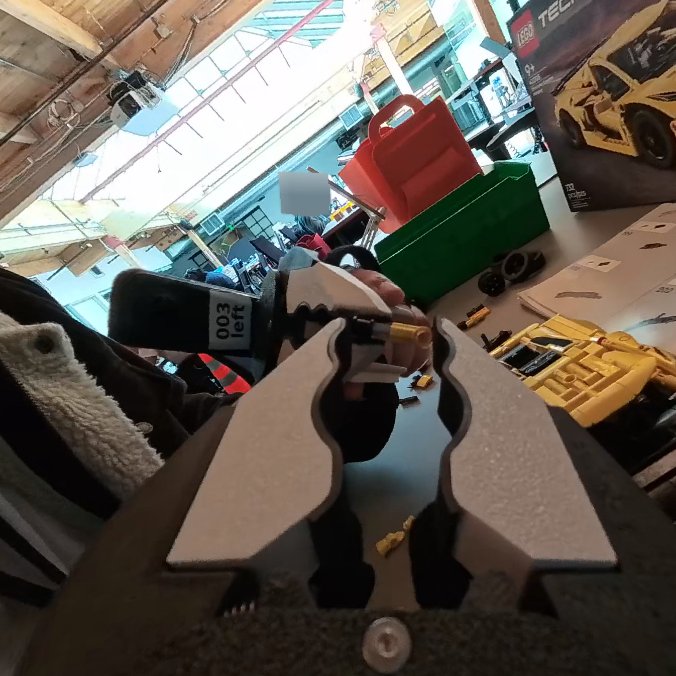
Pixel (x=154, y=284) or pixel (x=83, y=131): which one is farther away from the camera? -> pixel (x=83, y=131)
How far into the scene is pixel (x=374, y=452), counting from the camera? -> 35.5cm
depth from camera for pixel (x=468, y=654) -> 4.4cm
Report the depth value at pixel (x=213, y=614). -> 5.7cm
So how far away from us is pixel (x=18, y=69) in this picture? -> 424.0cm
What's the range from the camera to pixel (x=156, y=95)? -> 453.6cm
